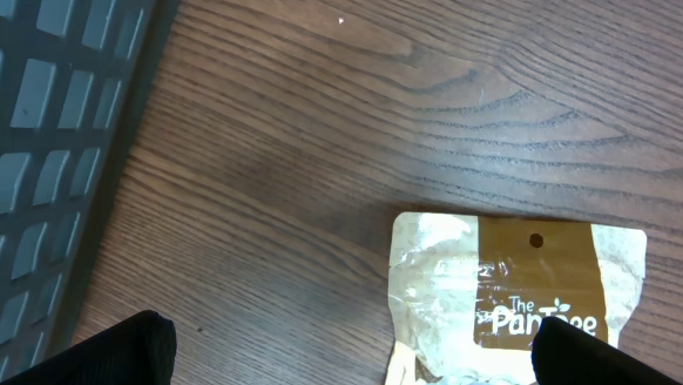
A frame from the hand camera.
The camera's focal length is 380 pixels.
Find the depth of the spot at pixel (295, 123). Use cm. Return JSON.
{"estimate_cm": 23.4}

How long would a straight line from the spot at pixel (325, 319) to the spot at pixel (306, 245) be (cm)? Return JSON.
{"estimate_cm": 5.0}

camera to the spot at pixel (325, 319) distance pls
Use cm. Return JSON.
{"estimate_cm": 24.4}

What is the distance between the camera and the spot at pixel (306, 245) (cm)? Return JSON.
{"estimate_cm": 24.0}

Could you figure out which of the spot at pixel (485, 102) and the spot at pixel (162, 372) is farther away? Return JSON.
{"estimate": "spot at pixel (485, 102)"}

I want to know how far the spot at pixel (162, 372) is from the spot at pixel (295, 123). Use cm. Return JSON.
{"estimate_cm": 16.4}

